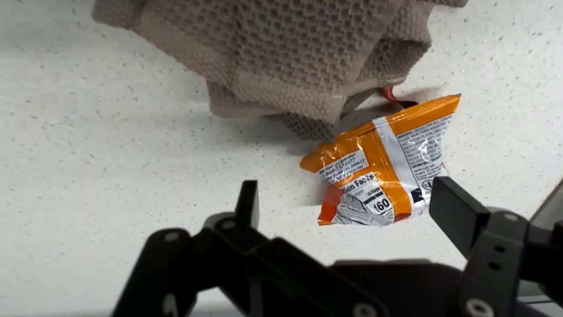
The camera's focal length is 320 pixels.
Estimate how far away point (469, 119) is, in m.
0.26
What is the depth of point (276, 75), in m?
0.16
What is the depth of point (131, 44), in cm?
19.2
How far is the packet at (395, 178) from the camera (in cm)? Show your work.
True span ≈ 7.8 cm
Edge pixels: (376, 118), (408, 217)
Span in the image = sqrt((408 - 376)^2 + (217 - 118)^2) = 104 px
Depth = focal length * true span / span in the image = 320 * 7.8 / 104 = 24.0 cm
